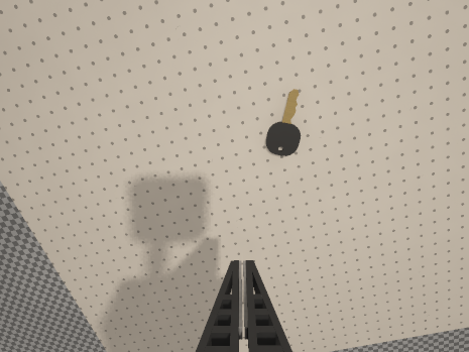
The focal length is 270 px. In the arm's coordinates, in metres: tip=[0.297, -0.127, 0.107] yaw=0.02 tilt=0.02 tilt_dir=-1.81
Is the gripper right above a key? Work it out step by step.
Key: pixel (284, 130)
Going straight down, the gripper lands at: (241, 179)
Error right in the picture ≈ 0.033 m
Error up in the picture ≈ 0.039 m
Picture right, in the arm's axes = (cos(yaw), sin(yaw)) = (cos(0.02), sin(0.02)) = (1.000, 0.020)
Picture up, in the arm's axes = (-sin(yaw), cos(yaw)) = (-0.020, 1.000)
Move = error right × picture right + error up × picture up = 0.033 × (1.000, 0.020) + 0.039 × (-0.020, 1.000) = (0.032, 0.040) m
Goal = tip + move = (0.297, -0.127) + (0.032, 0.040) = (0.329, -0.087) m
Distance to move = √(0.032² + 0.040²) = 0.051 m
Lined up (within 0.02 m)? 0.051 ≥ 0.02, so no
